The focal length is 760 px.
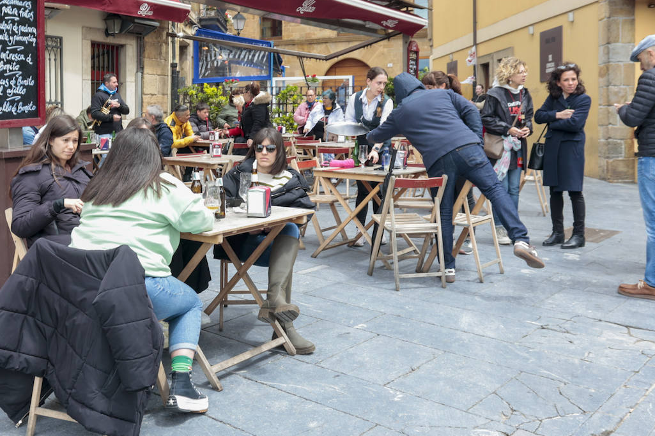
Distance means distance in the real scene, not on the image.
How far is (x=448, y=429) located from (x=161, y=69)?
495 inches

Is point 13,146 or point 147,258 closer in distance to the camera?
point 147,258

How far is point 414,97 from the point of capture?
594cm

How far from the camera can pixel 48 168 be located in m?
4.15

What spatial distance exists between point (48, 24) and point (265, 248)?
30.9ft

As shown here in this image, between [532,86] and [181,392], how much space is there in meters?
15.6

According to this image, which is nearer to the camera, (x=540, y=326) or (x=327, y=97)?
(x=540, y=326)

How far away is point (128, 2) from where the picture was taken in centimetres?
1086

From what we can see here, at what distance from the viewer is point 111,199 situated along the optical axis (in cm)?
323

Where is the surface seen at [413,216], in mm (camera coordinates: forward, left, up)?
(6300, -708, 15)

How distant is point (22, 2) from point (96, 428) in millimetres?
3211

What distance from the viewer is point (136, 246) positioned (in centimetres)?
323

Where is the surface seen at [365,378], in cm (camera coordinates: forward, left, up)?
(387, -19, -82)

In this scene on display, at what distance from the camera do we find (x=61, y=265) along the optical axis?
2.88 m

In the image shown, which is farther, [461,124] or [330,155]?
[330,155]

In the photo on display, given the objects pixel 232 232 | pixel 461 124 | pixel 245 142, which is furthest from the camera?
pixel 245 142

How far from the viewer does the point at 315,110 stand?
498 inches

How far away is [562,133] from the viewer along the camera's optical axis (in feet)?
24.8

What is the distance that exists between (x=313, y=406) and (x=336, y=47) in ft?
93.2

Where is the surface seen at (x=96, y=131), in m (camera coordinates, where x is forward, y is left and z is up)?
(9.95, 3.08, 1.15)

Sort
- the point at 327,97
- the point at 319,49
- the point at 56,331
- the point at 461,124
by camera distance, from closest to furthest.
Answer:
the point at 56,331
the point at 461,124
the point at 327,97
the point at 319,49

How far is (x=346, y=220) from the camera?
678 cm

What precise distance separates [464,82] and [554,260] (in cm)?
1476
